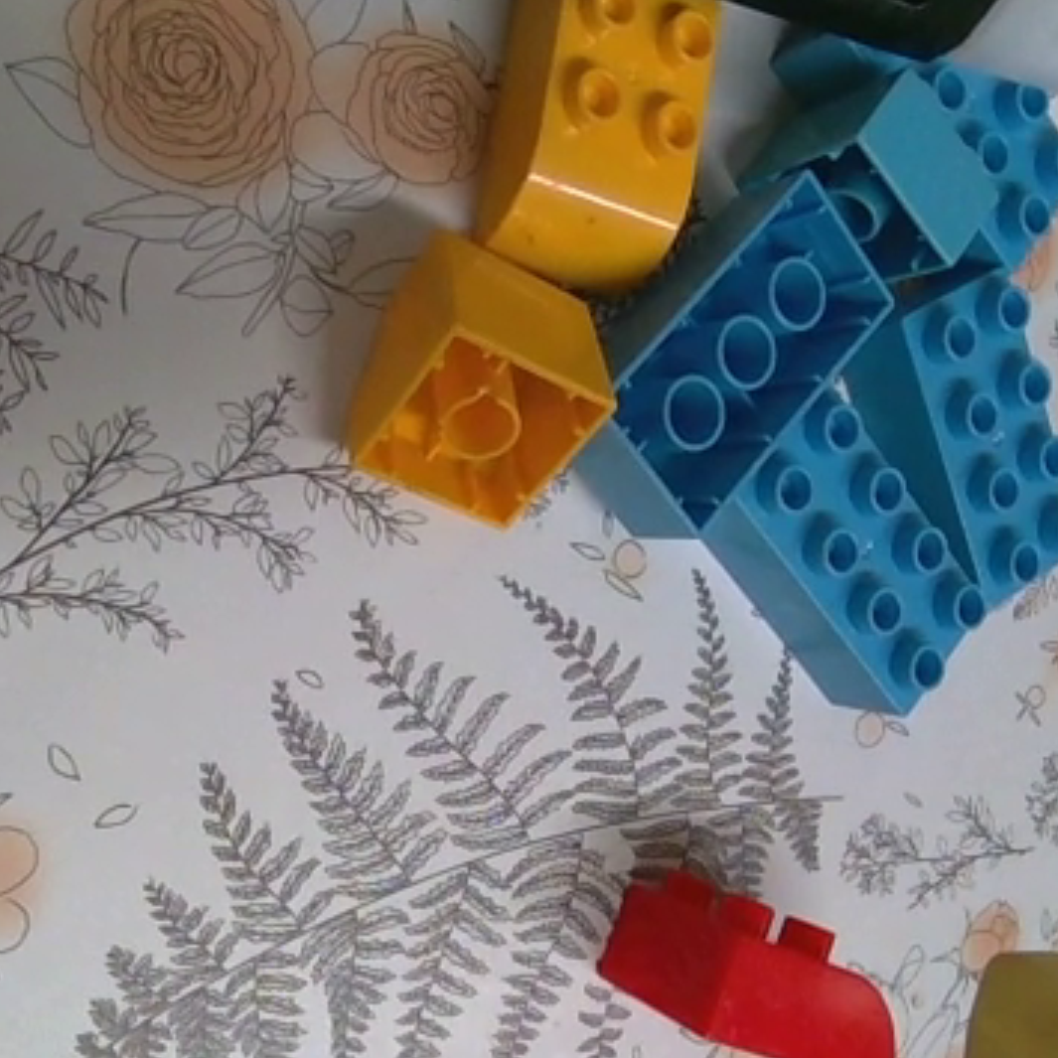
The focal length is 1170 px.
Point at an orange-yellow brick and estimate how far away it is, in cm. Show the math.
Position in the image: (606, 52)
Endpoints: (497, 109), (697, 144)
Size in pixels = √((697 − 497)² + (144 − 109)²) = 203 px
Real size ≈ 3.5 cm
Distance from the camera = focal length × real size / size in pixels = 1170 × 3.5 / 203 = 20.2 cm
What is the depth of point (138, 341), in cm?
18.4
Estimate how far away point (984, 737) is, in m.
0.26
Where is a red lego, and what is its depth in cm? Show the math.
Position in the image: (692, 952)
Endpoints: (617, 921), (892, 1037)
Size in pixels = √((892 − 617)² + (1037 − 921)²) = 298 px
Real size ≈ 5.3 cm
Distance from the camera = focal length × real size / size in pixels = 1170 × 5.3 / 298 = 20.8 cm
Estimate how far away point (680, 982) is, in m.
0.20
